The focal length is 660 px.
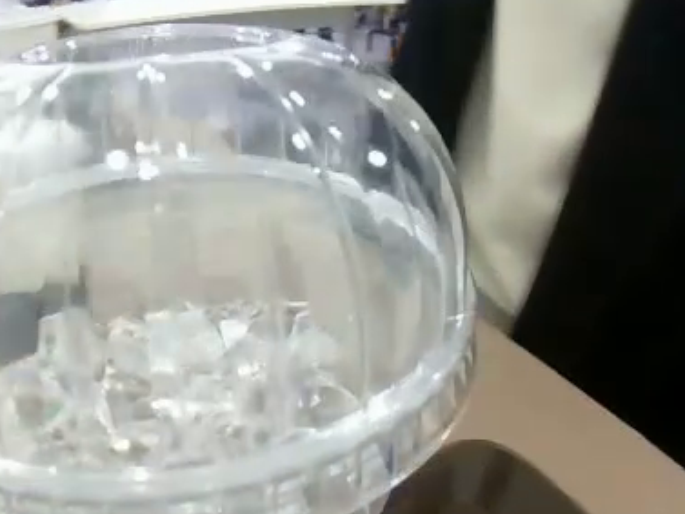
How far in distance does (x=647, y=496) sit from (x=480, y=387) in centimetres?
12.4

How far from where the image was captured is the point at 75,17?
2.005 meters

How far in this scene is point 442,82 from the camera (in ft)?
1.671

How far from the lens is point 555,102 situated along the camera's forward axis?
443 millimetres

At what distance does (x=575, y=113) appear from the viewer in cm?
43.5

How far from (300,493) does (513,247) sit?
1.518 ft

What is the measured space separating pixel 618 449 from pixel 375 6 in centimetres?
207.3

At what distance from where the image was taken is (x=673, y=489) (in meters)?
0.321

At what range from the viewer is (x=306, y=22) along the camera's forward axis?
7.013ft

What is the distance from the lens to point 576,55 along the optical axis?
41.9cm

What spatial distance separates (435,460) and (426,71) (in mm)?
323

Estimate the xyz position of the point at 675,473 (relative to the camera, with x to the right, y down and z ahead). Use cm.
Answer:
(19.4, 11.8, 33.1)

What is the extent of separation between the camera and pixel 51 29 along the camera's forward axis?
69.7 centimetres

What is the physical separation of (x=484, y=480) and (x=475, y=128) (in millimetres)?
298

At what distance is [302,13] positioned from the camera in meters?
2.087

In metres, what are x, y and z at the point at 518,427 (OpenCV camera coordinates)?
(0.104, 0.097, 0.366)

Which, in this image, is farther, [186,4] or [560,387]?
[186,4]

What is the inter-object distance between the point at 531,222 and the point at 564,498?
251 mm

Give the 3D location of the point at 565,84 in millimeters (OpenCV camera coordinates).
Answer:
(157, -121, 433)
